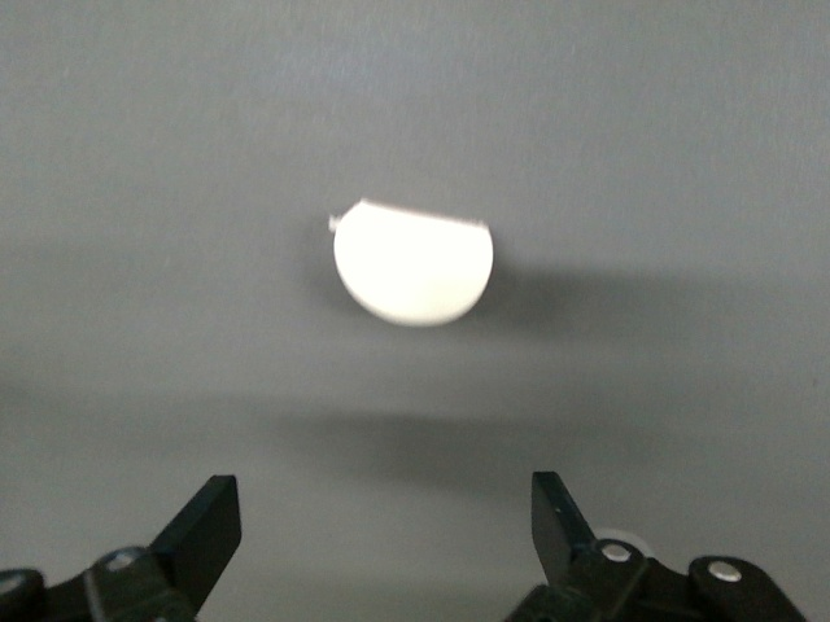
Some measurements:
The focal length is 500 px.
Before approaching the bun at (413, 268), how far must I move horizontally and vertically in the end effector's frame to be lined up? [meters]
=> right 0.008 m, up 0.078 m
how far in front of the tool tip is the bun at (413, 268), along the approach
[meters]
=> 0.041 m
